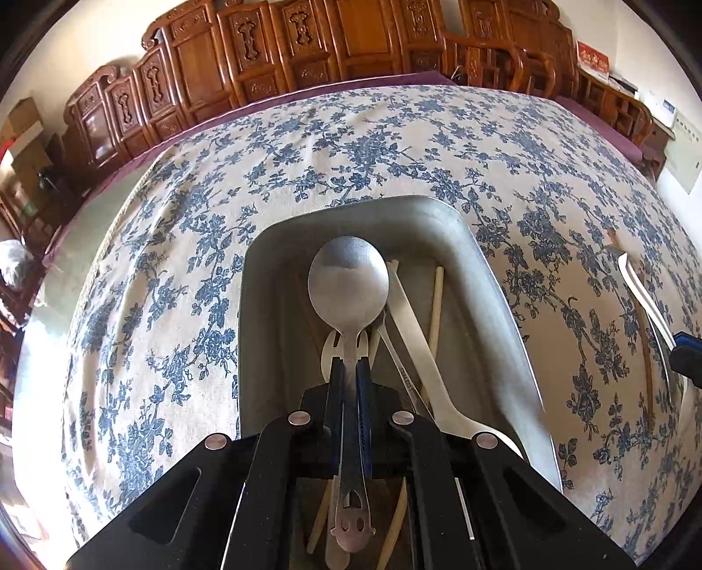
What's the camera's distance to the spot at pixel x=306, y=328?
Around 17.0 cm.
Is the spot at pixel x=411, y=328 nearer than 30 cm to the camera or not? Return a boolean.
True
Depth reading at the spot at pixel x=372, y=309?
Around 14.1 cm.
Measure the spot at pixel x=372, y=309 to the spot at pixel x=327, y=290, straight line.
Around 2.6 cm.
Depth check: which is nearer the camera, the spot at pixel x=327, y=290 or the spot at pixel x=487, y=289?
The spot at pixel x=487, y=289.
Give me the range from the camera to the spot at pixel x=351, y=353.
Around 13.3 cm.
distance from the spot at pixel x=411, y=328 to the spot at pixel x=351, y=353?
Around 3.3 cm.
